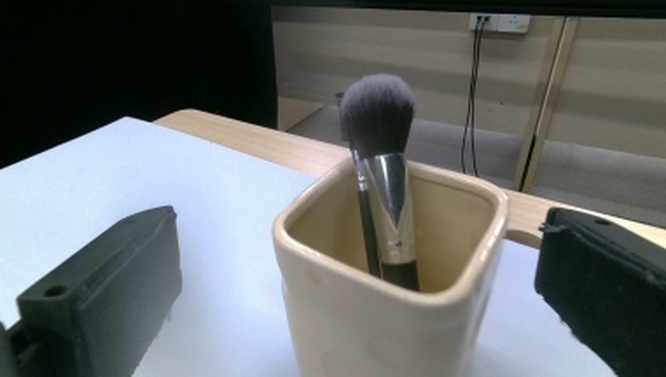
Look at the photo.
How far is the cup at (x=390, y=327) from where the picture was taken?
=> 0.4 feet
Compute the depth of the spot at pixel (x=194, y=39) in camera coordinates.
=> 4.5 feet
how far is it the cup at (x=390, y=327) to the spot at pixel (x=247, y=28)
=> 4.2 feet
How far away does the spot at pixel (x=247, y=28) sit from the point where this was shot?
=> 4.1 feet
